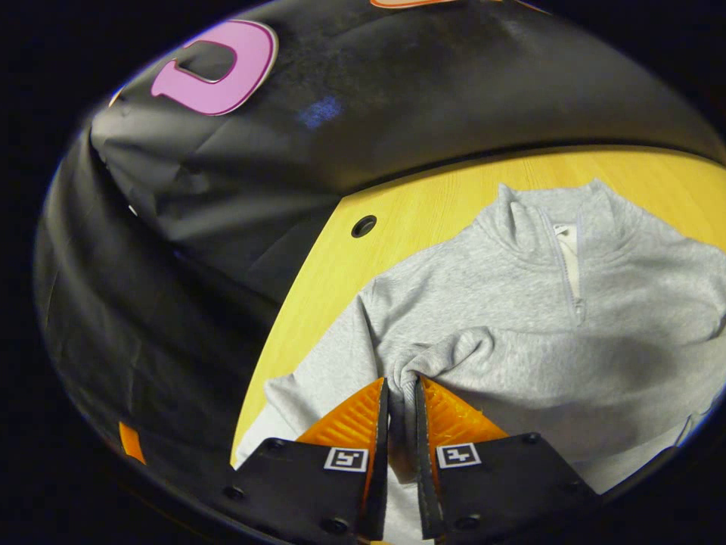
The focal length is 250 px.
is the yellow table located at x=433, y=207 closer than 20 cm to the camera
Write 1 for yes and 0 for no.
0
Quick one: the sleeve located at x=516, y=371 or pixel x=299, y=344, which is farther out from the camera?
Pixel x=299, y=344
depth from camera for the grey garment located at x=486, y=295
19.7 cm
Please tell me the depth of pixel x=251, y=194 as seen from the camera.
45.7 cm
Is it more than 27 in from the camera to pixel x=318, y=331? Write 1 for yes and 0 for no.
0
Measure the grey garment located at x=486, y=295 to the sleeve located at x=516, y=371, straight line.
8.6 cm
